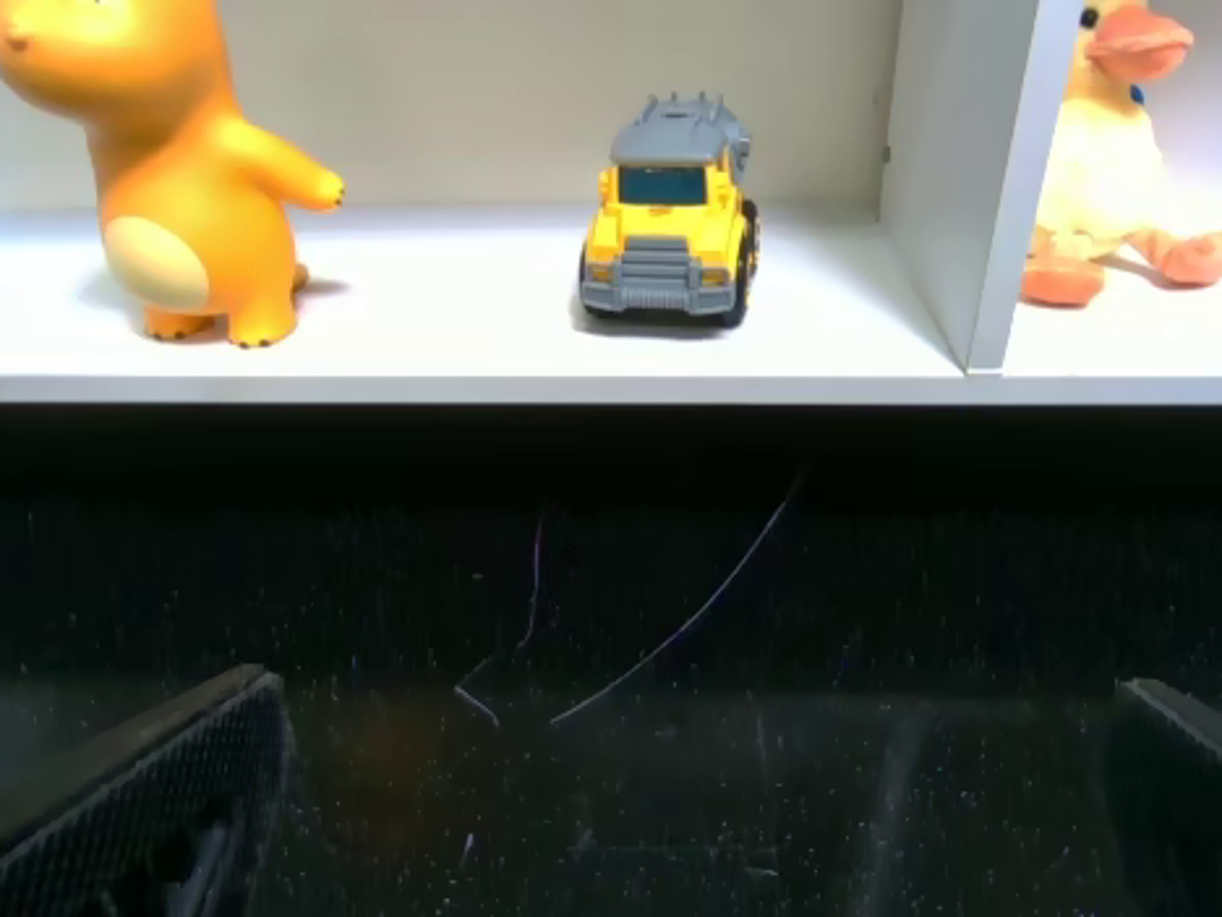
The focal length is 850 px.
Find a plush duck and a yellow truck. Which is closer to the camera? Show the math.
Plush duck: pixel (1105, 178), depth ~ 34.1 cm
Yellow truck: pixel (669, 259), depth ~ 30.6 cm
Compare the depths: 30.6 < 34.1
Closer to the camera: yellow truck
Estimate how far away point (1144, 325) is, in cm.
33.6
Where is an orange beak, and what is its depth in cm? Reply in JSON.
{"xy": [1139, 48], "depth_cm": 32.6}
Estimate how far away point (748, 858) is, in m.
0.249
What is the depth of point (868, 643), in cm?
32.1
